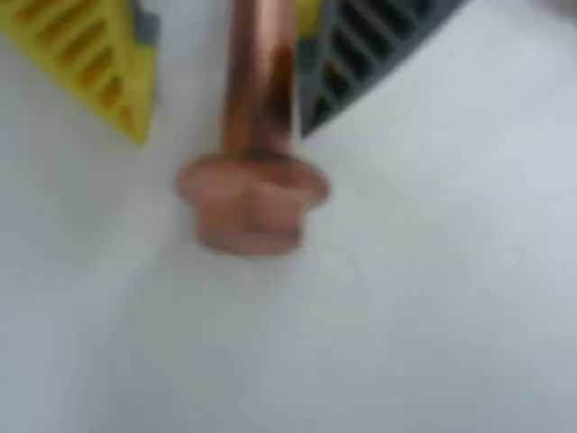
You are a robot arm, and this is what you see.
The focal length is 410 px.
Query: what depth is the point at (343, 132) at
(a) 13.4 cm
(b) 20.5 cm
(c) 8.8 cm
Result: a
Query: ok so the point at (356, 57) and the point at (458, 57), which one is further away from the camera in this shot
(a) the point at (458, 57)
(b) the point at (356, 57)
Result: a
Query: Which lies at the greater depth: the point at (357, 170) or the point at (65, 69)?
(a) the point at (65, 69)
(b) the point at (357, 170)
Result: b
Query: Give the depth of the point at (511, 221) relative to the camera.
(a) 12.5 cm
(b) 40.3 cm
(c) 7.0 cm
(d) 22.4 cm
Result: a
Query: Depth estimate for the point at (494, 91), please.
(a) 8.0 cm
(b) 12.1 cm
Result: b
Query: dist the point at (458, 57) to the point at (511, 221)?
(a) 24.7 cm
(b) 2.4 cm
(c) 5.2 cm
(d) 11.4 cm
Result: c
